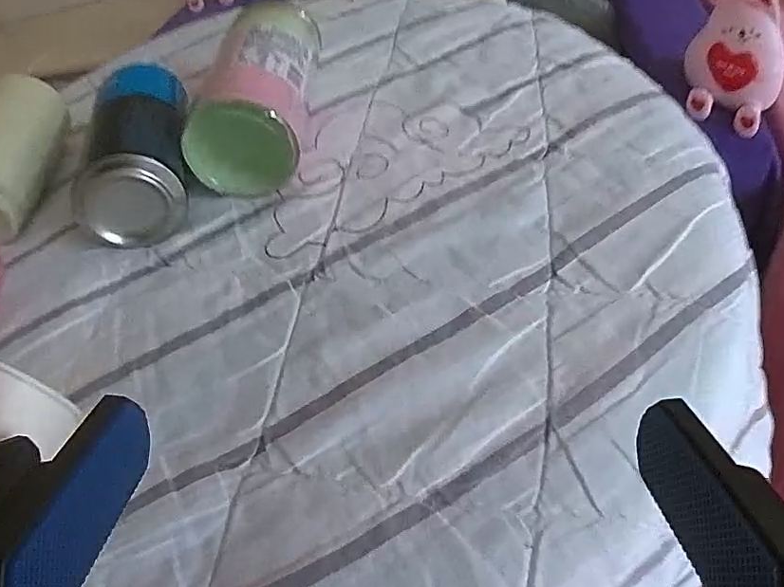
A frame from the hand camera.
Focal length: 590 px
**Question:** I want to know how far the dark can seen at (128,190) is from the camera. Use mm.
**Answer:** Somewhere near 280 mm.

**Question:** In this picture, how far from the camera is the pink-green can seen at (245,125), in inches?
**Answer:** Approximately 11.6 in.

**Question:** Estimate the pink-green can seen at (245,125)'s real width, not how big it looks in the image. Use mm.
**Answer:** Somewhere near 59 mm.

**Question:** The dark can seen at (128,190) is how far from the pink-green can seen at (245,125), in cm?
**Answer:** Roughly 7.0 cm in a straight line.

